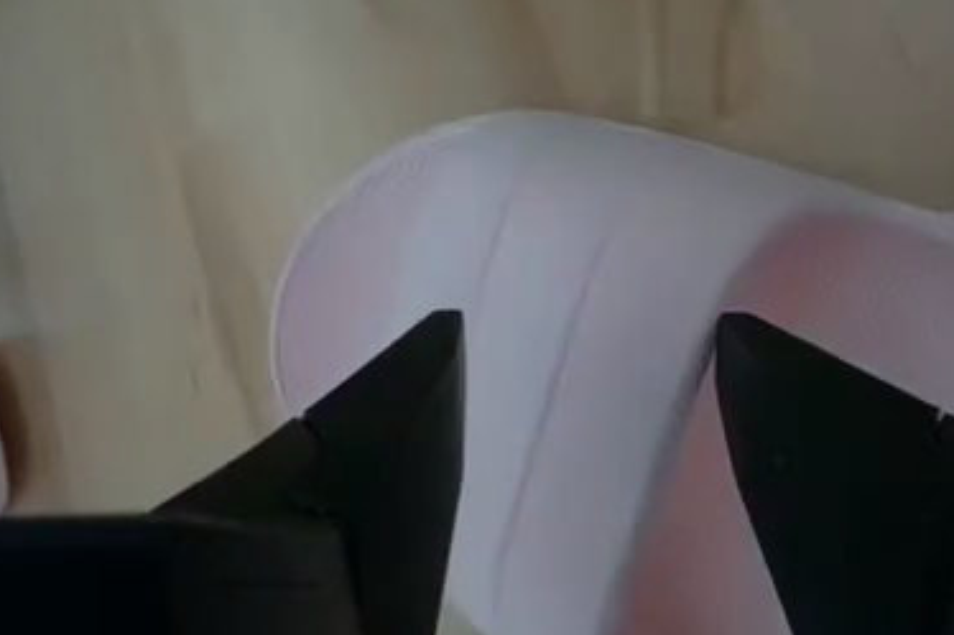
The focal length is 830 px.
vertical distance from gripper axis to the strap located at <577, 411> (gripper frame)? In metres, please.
Just 0.022 metres down.
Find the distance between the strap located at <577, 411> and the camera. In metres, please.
0.136 metres or so.
